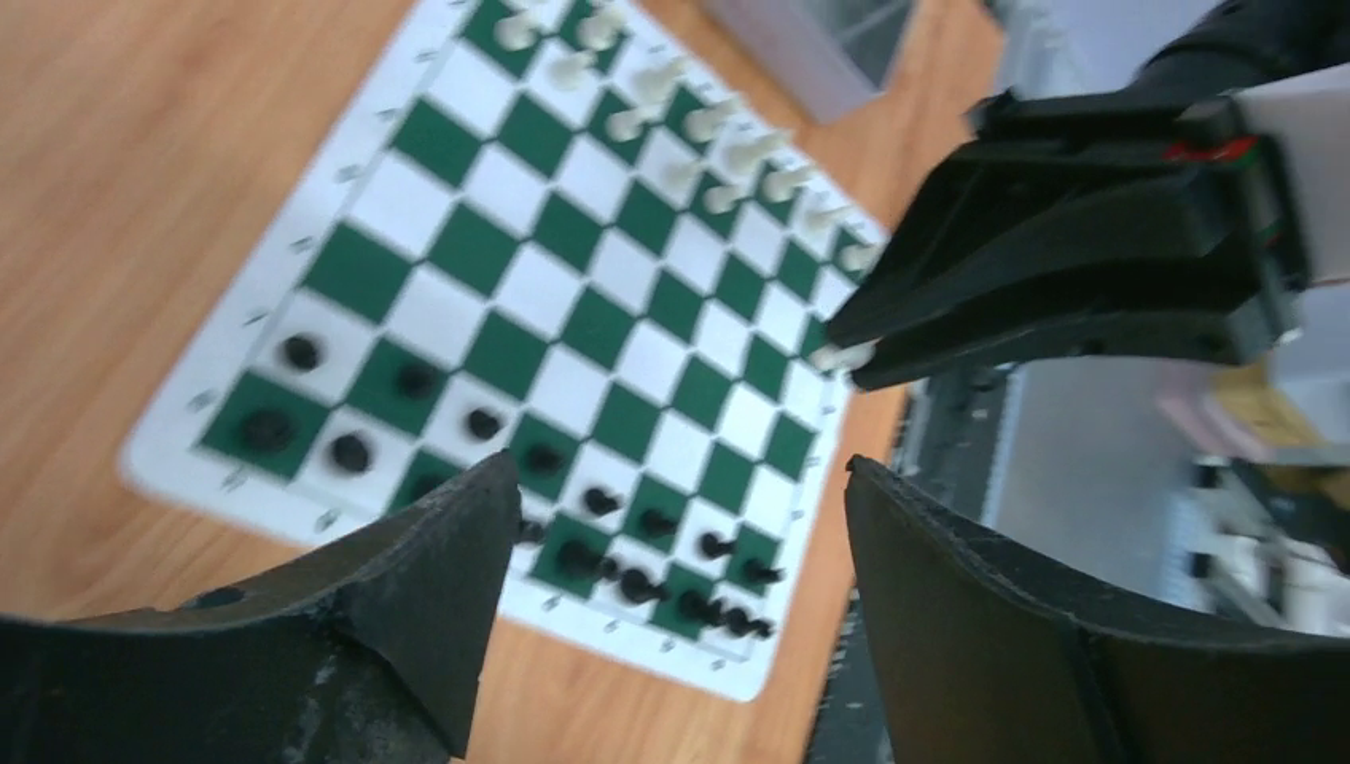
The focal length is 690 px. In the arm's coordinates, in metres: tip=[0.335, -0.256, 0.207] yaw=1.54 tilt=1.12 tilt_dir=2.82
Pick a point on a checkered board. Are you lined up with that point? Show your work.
Checkered board: at (494, 253)
Where the gripper would land if lowered vertically: (460, 478)
Offset right in the image ≈ 0.009 m
Offset up in the image ≈ 0.108 m
Image right, in the arm's axes = (cos(yaw), sin(yaw)) = (cos(1.54), sin(1.54)) = (0.031, 1.000)
Image up, in the arm's axes = (-sin(yaw), cos(yaw)) = (-1.000, 0.031)
Move = offset right × image right + offset up × image up = 0.009 × (0.031, 1.000) + 0.108 × (-1.000, 0.031) = (-0.108, 0.012) m
New position = tip + move = (0.335, -0.256) + (-0.108, 0.012) = (0.227, -0.244) m
Distance to move = √((-0.108)² + 0.012²) = 0.109 m
Lined up (within 0.02 m)? 0.109 ≥ 0.02, so no
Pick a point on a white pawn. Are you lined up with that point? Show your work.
White pawn: at (706, 120)
Where the gripper would land if lowered vertically: (460, 478)
Offset right in the image ≈ 0.132 m
Offset up in the image ≈ 0.218 m
Image right, in the arm's axes = (cos(yaw), sin(yaw)) = (cos(1.54), sin(1.54)) = (0.031, 1.000)
Image up, in the arm's axes = (-sin(yaw), cos(yaw)) = (-1.000, 0.031)
Move = offset right × image right + offset up × image up = 0.132 × (0.031, 1.000) + 0.218 × (-1.000, 0.031) = (-0.214, 0.139) m
New position = tip + move = (0.335, -0.256) + (-0.214, 0.139) = (0.121, -0.117) m
Distance to move = √((-0.214)² + 0.139²) = 0.255 m
Lined up (within 0.02 m)? 0.255 ≥ 0.02, so no
